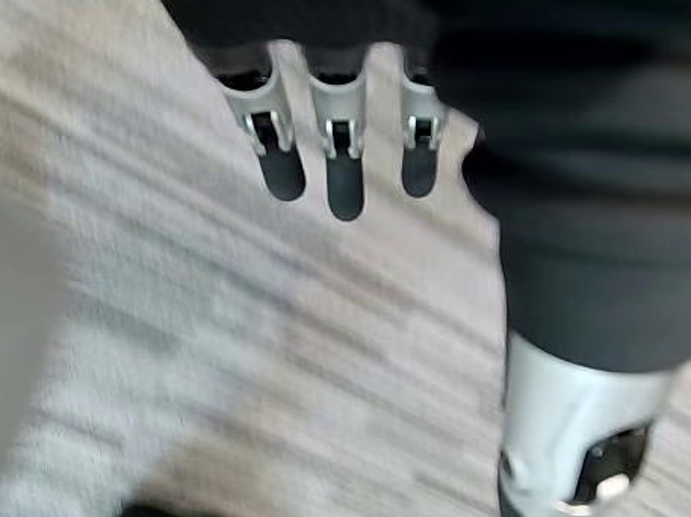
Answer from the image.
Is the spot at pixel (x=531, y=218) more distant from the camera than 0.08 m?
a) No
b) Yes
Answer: a)
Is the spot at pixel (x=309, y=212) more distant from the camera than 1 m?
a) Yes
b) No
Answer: b)
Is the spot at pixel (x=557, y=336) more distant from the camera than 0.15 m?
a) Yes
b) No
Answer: b)
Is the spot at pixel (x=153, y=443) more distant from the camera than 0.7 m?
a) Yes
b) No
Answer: b)
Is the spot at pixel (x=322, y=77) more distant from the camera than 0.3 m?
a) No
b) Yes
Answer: a)
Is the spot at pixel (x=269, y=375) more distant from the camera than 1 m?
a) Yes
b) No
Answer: b)
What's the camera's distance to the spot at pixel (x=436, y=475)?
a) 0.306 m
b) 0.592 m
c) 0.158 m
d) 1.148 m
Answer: b)
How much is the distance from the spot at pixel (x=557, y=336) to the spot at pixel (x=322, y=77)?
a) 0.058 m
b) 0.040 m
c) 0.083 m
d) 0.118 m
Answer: d)
